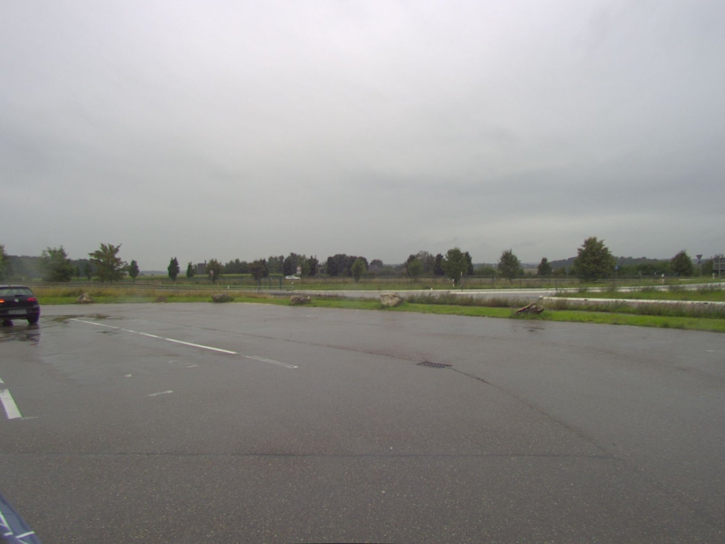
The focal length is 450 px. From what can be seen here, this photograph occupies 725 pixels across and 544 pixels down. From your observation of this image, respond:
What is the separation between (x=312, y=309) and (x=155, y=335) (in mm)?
8009

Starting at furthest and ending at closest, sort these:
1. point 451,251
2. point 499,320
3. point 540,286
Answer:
point 451,251 → point 540,286 → point 499,320

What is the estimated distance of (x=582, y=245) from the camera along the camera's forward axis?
55.9 meters

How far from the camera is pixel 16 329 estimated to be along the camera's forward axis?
15.7 metres

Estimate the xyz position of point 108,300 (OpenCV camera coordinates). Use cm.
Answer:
(-1666, 182, 2917)

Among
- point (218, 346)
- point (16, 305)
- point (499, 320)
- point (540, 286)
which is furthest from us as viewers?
point (540, 286)

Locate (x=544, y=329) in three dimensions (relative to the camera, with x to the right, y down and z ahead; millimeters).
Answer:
(4322, 1332, 10906)

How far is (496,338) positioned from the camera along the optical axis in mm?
9699

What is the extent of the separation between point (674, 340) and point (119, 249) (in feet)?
270

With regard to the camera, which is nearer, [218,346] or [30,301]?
[218,346]

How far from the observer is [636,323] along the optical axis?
444 inches

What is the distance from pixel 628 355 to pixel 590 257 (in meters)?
52.4

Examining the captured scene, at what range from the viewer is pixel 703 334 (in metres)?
9.37

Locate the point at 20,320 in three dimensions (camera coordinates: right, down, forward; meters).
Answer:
(-12.16, 1.68, 15.65)

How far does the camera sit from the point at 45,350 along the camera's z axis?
973cm

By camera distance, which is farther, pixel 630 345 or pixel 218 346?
pixel 218 346

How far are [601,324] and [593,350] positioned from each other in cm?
375

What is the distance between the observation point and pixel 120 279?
7700 centimetres

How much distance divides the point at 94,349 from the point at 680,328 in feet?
42.2

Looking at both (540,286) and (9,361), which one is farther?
(540,286)

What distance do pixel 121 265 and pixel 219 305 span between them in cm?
6073

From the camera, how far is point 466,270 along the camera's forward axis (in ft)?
180

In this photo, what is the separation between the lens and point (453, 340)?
9.69m
